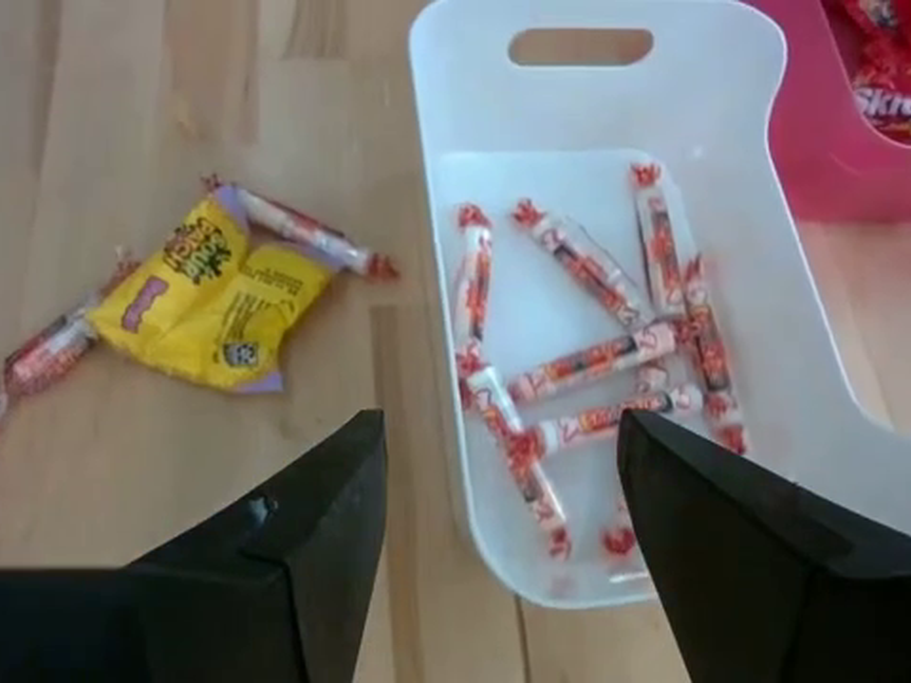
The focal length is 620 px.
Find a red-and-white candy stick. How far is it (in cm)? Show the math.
Pixel: (619, 353)
Endpoints: (512, 393), (674, 334)
Size in pixels = √((674 − 512)² + (393 − 334)²) = 172 px
Physical size ≈ 6.7 cm
Distance = focal length × physical size ÷ size in pixels = 620 × 6.7 ÷ 172 = 24.2 cm
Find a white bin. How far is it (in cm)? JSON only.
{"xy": [538, 131], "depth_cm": 27.2}
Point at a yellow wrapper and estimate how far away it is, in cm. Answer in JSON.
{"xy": [196, 315], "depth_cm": 21.8}
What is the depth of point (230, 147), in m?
0.268
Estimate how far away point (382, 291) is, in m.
0.254
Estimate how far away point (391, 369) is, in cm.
24.3
